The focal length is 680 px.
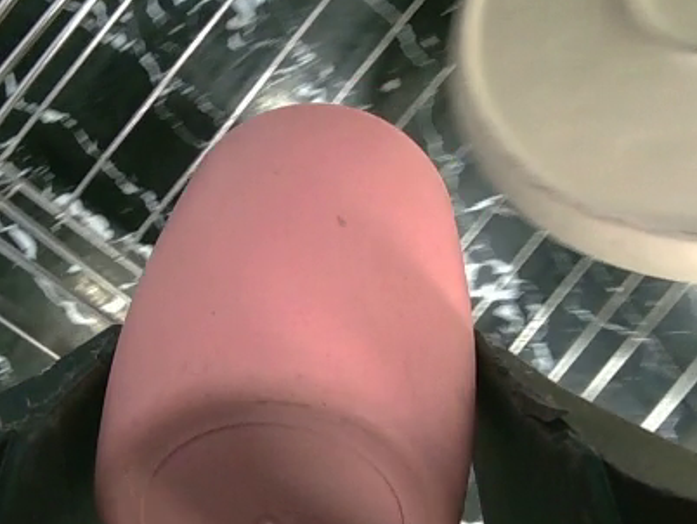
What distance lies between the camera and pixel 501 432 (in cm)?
12.0

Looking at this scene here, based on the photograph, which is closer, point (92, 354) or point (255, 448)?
point (255, 448)

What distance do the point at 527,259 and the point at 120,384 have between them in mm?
296

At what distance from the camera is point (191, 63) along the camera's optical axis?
0.970ft

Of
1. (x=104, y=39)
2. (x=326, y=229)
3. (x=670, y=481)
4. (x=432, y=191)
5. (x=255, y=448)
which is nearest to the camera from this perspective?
(x=670, y=481)

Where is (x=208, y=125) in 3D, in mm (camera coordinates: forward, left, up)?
(304, 63, 62)

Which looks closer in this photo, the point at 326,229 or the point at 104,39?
the point at 326,229

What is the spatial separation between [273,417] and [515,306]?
297 mm

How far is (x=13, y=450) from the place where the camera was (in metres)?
0.081

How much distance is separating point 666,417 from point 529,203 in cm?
25.3

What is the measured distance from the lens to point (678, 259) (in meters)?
0.202

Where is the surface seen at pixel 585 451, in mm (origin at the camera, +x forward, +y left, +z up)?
(85, -29, -24)

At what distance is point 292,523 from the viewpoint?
0.096 m

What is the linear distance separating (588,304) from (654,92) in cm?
18.8

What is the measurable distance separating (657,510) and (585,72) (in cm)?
19.1

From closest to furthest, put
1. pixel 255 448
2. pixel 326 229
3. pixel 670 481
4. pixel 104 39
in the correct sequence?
pixel 670 481 → pixel 255 448 → pixel 326 229 → pixel 104 39

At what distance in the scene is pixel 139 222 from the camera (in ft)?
1.000

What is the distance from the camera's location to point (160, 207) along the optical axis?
306 mm

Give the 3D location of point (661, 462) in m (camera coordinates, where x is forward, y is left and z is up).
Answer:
(0.079, -0.036, -0.023)

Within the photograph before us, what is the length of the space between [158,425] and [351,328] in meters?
0.030

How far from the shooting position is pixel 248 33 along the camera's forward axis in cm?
30.0

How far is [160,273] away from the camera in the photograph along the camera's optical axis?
11.4 centimetres
